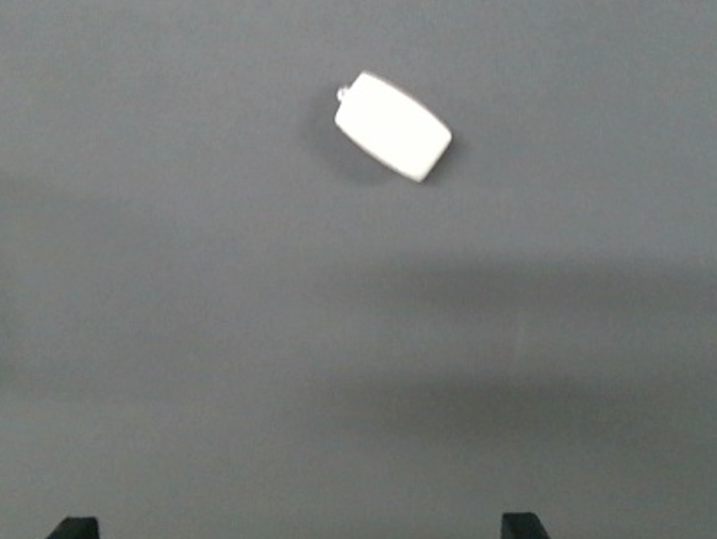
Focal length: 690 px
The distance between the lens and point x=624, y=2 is 40.0 centimeters.
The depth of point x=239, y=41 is 41.2 centimeters.
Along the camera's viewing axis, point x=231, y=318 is 46.0 centimeters out.
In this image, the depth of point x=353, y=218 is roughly 44.0 centimeters.
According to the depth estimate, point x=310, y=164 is 43.1 centimeters from the camera.
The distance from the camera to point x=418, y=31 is 40.8 centimeters.
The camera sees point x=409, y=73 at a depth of 41.4 centimeters.
